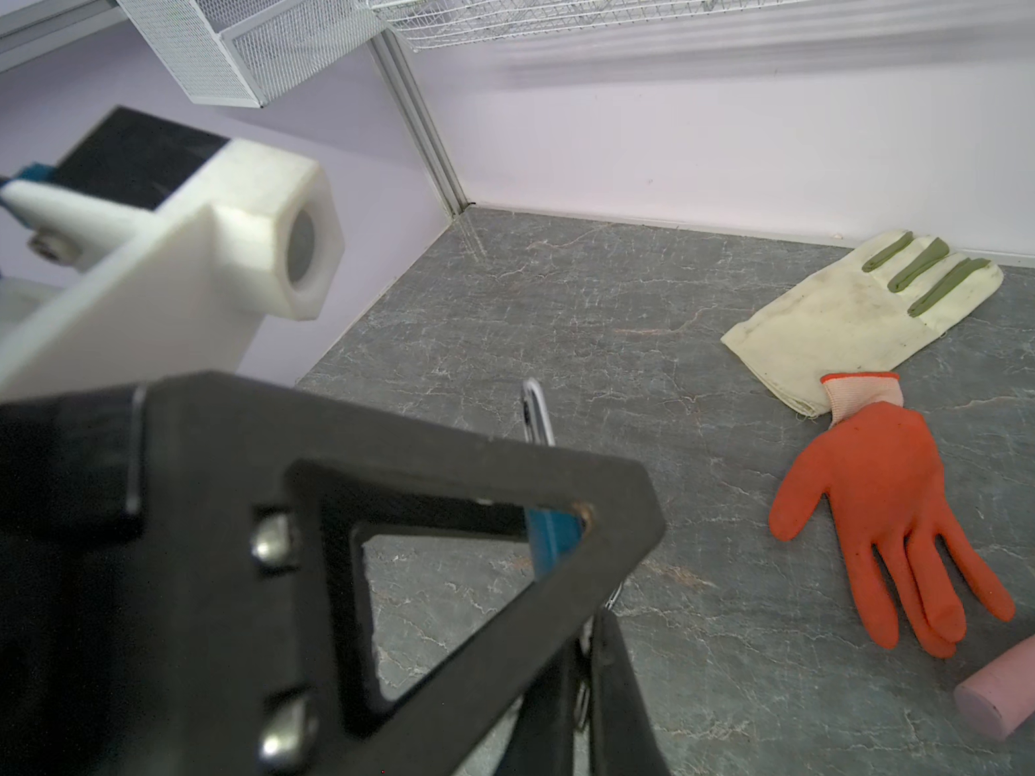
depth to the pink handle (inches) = 9.6
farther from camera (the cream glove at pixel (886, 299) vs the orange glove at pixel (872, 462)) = cream glove
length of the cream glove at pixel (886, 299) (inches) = 9.5
